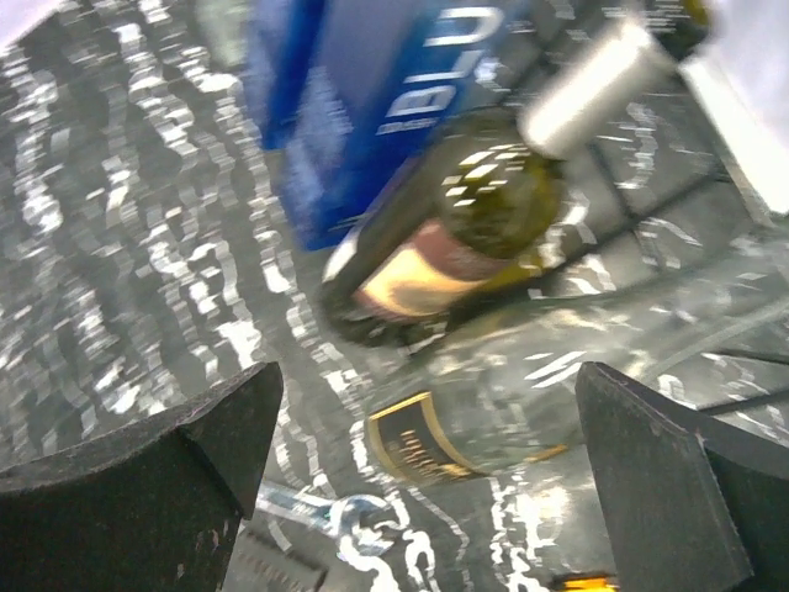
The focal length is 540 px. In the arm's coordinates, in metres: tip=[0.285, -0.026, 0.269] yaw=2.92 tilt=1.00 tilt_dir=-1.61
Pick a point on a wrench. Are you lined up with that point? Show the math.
Wrench: pixel (337, 517)
Where the gripper would land, going straight down: (477, 359)
Error right in the picture ≈ -0.138 m
Error up in the picture ≈ -0.122 m
Picture right, in the arm's axes = (cos(yaw), sin(yaw)) = (cos(2.92), sin(2.92)) = (-0.976, 0.220)
Picture up, in the arm's axes = (-sin(yaw), cos(yaw)) = (-0.220, -0.976)
Move = error right · picture right + error up · picture up = -0.138 · (-0.976, 0.220) + (-0.122) · (-0.220, -0.976) = (0.162, 0.089) m
New position = tip + move = (0.285, -0.026) + (0.162, 0.089) = (0.447, 0.063) m
Length of the move = √(0.162² + 0.089²) = 0.185 m
Lined up (within 0.02 m)? 0.185 ≥ 0.02, so no
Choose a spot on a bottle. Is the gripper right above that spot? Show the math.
Bottle: pixel (465, 209)
Where the gripper would land, going straight down: (477, 359)
Error right in the picture ≈ 0.000 m
Error up in the picture ≈ 0.068 m
Picture right, in the arm's axes = (cos(yaw), sin(yaw)) = (cos(2.92), sin(2.92)) = (-0.976, 0.220)
Picture up, in the arm's axes = (-sin(yaw), cos(yaw)) = (-0.220, -0.976)
Move = error right · picture right + error up · picture up = 0.000 · (-0.976, 0.220) + 0.068 · (-0.220, -0.976) = (-0.015, -0.066) m
New position = tip + move = (0.285, -0.026) + (-0.015, -0.066) = (0.270, -0.092) m
Length of the move = √((-0.015)² + (-0.066)²) = 0.068 m
Lined up (within 0.02 m)? 0.068 ≥ 0.02, so no
